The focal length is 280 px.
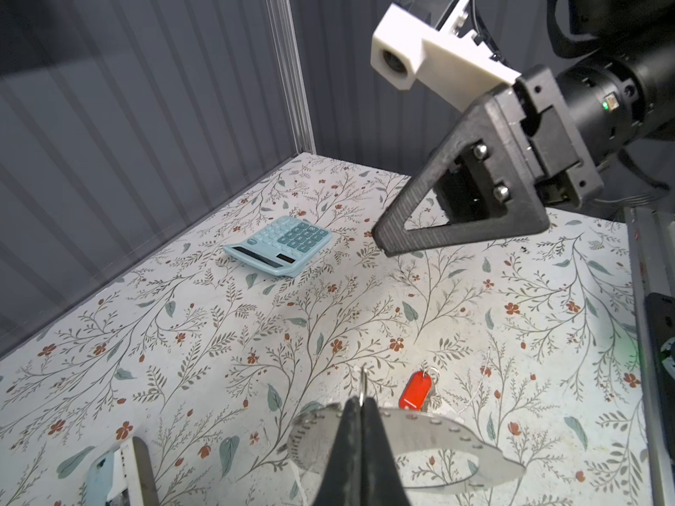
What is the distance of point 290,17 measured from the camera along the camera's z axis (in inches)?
25.04

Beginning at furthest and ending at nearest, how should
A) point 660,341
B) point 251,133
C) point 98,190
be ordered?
point 251,133
point 98,190
point 660,341

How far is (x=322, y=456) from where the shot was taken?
133 mm

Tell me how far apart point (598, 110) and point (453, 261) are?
1.014 feet

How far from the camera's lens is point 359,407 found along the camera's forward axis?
0.087 metres

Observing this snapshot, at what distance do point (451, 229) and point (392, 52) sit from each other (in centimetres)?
10.8

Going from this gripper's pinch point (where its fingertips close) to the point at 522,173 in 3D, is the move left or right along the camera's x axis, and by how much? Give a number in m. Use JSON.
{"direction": "right", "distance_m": 0.084}

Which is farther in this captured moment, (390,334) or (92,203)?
(92,203)

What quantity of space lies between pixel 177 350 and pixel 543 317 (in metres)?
0.480

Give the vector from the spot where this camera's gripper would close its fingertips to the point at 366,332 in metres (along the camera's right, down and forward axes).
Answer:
(0.033, 0.046, 0.278)

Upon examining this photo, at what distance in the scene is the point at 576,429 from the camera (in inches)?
10.30

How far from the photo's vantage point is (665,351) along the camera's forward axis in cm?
28.3

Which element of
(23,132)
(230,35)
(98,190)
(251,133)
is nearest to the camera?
(23,132)

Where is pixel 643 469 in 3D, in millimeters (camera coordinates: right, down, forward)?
(275, 182, 233)

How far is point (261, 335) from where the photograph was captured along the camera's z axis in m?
0.391

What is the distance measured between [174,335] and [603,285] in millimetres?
598

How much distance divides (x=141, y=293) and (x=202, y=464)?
28.7cm

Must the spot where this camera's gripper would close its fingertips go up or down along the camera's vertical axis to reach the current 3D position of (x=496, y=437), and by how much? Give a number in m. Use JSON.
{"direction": "down", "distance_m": 0.120}

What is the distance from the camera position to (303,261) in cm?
45.0

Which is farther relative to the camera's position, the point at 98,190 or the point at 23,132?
the point at 98,190

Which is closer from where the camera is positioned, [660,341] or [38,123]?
[660,341]

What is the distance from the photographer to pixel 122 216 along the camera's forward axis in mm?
524

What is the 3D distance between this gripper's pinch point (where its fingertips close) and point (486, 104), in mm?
139

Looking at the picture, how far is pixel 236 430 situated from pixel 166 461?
2.69 inches

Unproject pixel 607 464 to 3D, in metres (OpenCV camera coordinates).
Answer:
(0.248, 0.181, 0.240)

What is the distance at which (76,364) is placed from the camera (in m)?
0.399

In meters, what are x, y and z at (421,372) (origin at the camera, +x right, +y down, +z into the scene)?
(0.097, 0.127, 0.317)
